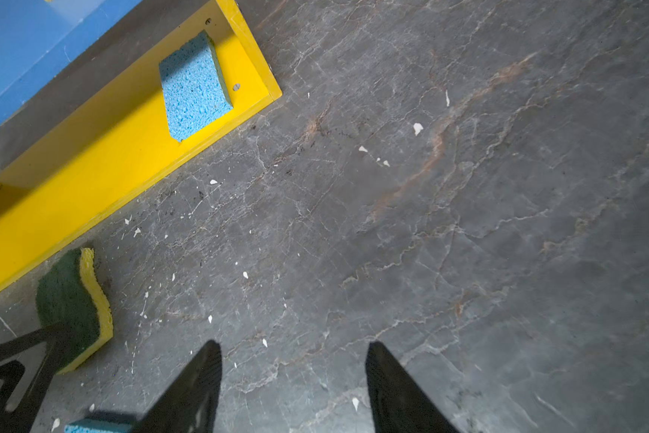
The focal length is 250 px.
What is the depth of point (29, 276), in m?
0.339
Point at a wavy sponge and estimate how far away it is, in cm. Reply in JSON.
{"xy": [71, 300], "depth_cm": 26.8}
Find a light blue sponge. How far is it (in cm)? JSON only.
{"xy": [196, 96], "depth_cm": 28.3}
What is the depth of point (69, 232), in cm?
31.8
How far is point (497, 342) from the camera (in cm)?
16.3
